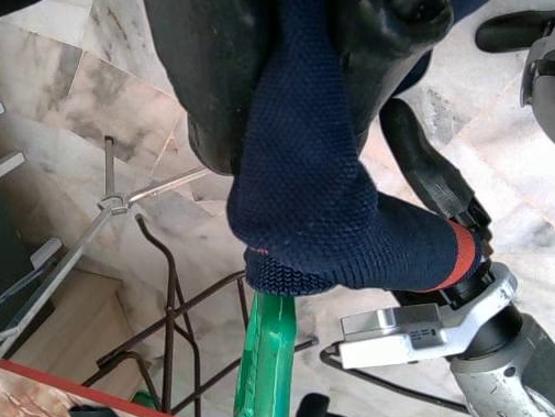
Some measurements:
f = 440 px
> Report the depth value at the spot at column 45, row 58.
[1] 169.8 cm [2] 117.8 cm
[2]
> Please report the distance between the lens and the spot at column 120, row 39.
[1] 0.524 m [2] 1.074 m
[2]
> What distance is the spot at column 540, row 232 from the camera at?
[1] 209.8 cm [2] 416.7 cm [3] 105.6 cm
[3]
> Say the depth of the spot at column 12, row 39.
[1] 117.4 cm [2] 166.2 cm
[1]
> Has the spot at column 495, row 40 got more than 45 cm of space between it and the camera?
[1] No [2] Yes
[2]
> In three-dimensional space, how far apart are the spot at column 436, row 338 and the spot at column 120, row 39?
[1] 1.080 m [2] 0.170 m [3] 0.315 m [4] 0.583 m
[1]
